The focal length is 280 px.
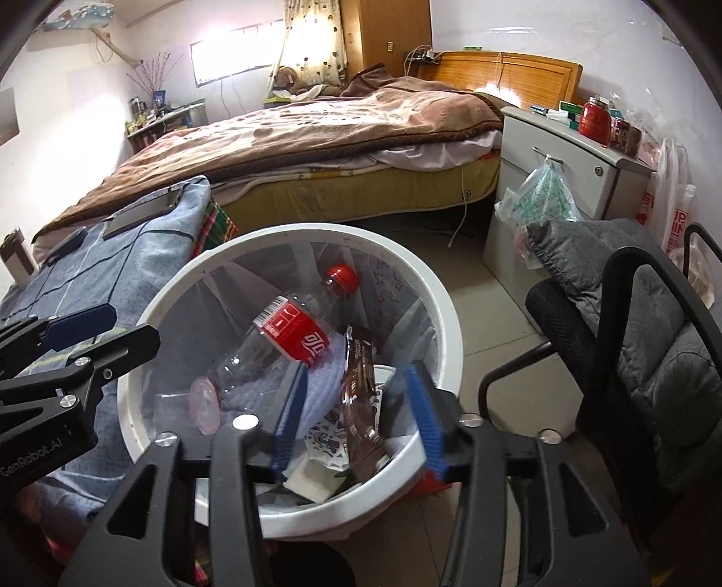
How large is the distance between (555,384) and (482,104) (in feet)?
2.96

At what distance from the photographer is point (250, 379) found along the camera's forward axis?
0.19 meters

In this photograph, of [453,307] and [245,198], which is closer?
[453,307]

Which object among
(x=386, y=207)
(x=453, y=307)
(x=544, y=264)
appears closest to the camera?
(x=453, y=307)

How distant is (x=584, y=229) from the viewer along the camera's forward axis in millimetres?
303

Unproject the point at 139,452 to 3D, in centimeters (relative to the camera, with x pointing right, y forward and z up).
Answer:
(-12.2, 10.6, -8.7)

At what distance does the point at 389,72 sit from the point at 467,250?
156.9 cm

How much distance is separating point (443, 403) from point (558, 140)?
681 millimetres

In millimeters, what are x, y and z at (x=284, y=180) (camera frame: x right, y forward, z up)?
(-181, 670, 316)

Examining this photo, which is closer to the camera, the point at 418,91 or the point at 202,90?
the point at 418,91

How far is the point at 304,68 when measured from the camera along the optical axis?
1.91m

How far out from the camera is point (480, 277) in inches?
35.17

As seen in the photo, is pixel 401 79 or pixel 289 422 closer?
pixel 289 422

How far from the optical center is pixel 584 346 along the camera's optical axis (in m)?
0.25

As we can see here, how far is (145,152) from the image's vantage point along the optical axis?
110.3cm

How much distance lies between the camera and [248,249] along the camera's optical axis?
0.796ft

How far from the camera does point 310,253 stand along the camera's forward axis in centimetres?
25.3

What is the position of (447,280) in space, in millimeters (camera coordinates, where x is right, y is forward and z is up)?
(318, 898, 67)

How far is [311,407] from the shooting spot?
0.17 metres

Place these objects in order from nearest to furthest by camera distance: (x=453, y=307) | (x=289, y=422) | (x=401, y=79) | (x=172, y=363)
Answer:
(x=289, y=422) → (x=453, y=307) → (x=172, y=363) → (x=401, y=79)

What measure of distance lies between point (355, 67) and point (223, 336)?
2406 mm

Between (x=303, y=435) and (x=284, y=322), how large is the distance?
82mm

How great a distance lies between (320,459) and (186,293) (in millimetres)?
176
